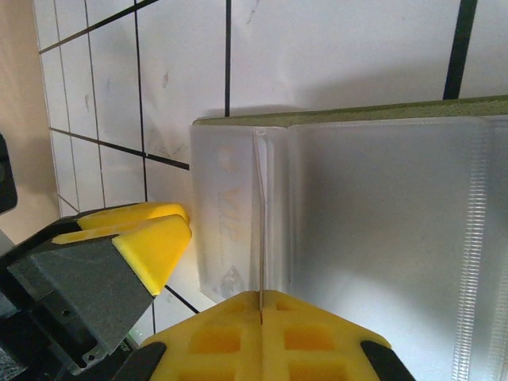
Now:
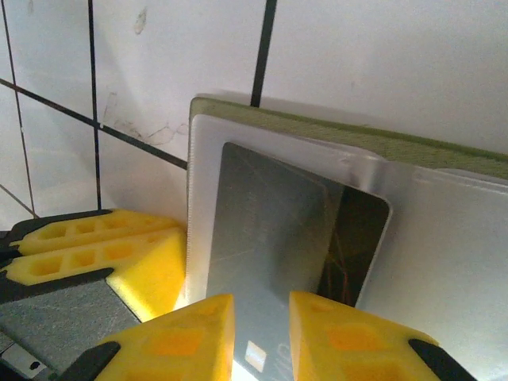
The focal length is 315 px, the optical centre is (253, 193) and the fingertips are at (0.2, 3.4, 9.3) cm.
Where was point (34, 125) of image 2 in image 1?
[108, 165]
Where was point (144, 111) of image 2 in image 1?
[170, 137]
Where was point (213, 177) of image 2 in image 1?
[203, 171]
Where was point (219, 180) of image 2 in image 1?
[206, 172]
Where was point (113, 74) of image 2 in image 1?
[152, 117]
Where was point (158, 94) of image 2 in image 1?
[177, 123]
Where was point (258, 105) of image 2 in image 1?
[228, 115]
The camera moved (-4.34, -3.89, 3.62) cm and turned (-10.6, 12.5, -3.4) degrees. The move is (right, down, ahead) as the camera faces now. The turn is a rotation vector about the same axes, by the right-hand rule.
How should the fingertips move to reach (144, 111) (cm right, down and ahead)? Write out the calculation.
Match in image 1: (170, 137)
Lens distortion: small
Corrected for the turn = (170, 137) rotated by (10.6, -12.5, 3.4) degrees = (89, 58)
Shift in x = 89 - 144 = -55 px
Pixels from centre = 89 - 253 = -164 px
Depth = (focal length × move right - pixels from centre × move ahead) / shift = (315 × (-4.34) - (-164) × 3.62) / (-55) = (-1367.1 - (-593.68)) / (-55) = -773.42 / (-55) = 14.1 cm
Right of the camera = (x - centre x) × depth / focal length = (144 - 253) × 14.1 / 315 = -4.9 cm
Down from the camera = (y - centre y) × depth / focal length = (111 - 193) × 14.1 / 315 = -3.7 cm
From the fingertips = (right, down, depth) - fingertips = (-4.9, -3.7, 14.1) - (0.2, 3.4, 9.3) = (-5.1, -7.1, 4.8) cm
Would the fingertips close on that exact spot? no
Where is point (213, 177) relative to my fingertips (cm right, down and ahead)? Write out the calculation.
Match in image 1: (203, 171)
Lens distortion: small
Corrected for the turn = (203, 171) rotated by (10.6, -12.5, 3.4) degrees = (129, 102)
Shift in x = 129 - 213 = -84 px
Pixels from centre = 129 - 253 = -124 px
Depth = (focal length × move right - pixels from centre × move ahead) / shift = (315 × (-4.34) - (-124) × 3.62) / (-84) = (-1367.1 - (-448.88)) / (-84) = -918.22 / (-84) = 10.9 cm
Right of the camera = (x - centre x) × depth / focal length = (213 - 253) × 10.9 / 315 = -1.4 cm
Down from the camera = (y - centre y) × depth / focal length = (177 - 193) × 10.9 / 315 = -0.6 cm
From the fingertips = (right, down, depth) - fingertips = (-1.4, -0.6, 10.9) - (0.2, 3.4, 9.3) = (-1.6, -4.0, 1.6) cm
Would the fingertips close on that exact spot? no
